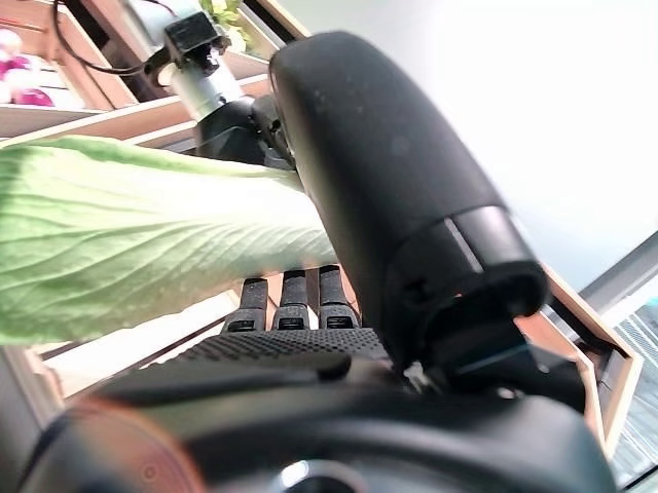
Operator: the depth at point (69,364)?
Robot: Approx. 42.9 centimetres
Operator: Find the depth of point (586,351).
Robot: Approx. 73.0 centimetres
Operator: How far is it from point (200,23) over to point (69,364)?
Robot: Approx. 46.6 centimetres
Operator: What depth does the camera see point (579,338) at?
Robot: Approx. 78.8 centimetres
